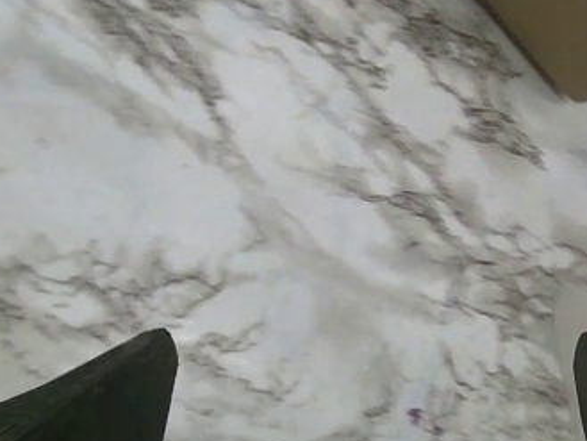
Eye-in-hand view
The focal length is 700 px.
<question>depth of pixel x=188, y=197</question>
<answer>Pixel x=188, y=197 sits about 0.297m away.</answer>
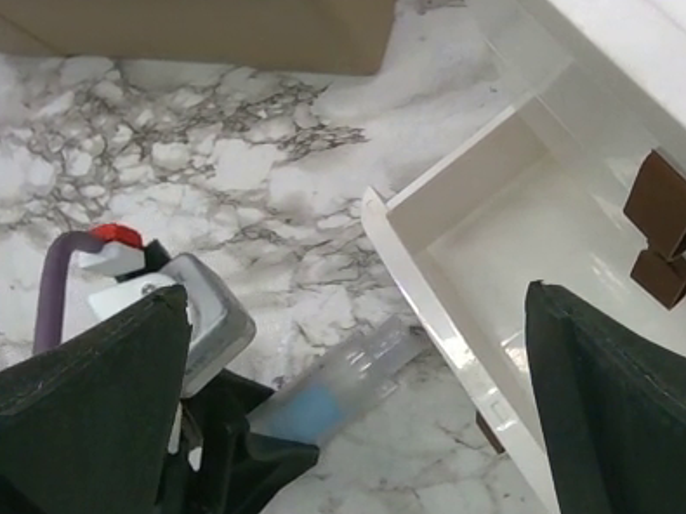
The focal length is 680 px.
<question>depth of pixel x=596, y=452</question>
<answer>Pixel x=596, y=452 sits about 0.103m away.</answer>
